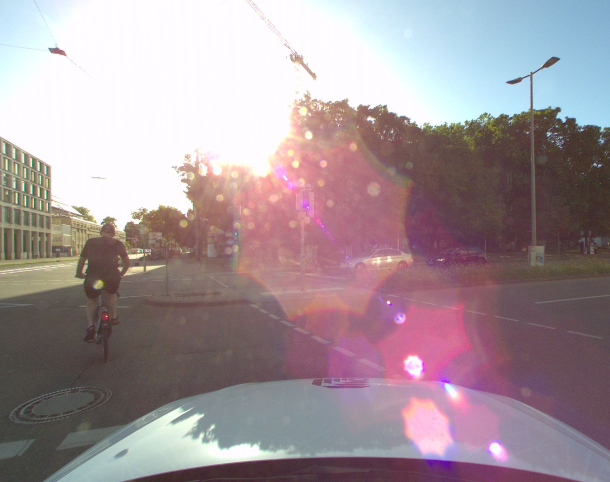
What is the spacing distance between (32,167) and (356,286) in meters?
97.0

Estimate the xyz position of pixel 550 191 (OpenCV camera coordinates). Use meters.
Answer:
(31.66, -6.21, 41.95)

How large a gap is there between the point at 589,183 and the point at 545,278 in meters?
36.2

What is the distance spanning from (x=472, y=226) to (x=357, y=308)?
95.3ft

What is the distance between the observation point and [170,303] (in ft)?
29.5

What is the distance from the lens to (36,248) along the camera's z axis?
8425 cm

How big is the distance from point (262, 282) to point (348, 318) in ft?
28.4

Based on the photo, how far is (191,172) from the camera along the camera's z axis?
31419mm

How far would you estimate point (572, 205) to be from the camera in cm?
4064

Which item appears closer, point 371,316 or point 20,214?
point 371,316

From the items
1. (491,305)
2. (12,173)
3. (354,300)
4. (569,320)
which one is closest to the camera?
(569,320)

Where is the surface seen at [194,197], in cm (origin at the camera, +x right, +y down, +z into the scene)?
(-1005, -391, 3345)

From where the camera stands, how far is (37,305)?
9.70 meters

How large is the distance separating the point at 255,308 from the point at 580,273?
1319cm

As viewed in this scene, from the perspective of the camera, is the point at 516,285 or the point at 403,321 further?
the point at 516,285

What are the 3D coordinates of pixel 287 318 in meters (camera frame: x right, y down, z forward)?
(-0.32, 1.58, 7.24)

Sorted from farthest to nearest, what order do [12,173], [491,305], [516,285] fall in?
[12,173] → [516,285] → [491,305]

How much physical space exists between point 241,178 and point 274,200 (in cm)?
376

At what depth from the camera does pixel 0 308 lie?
937 cm

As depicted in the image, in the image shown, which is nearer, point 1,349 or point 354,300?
point 1,349

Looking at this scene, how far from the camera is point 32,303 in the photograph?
10125mm

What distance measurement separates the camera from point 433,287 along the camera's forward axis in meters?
10.8

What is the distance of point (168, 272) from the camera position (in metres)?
10.2
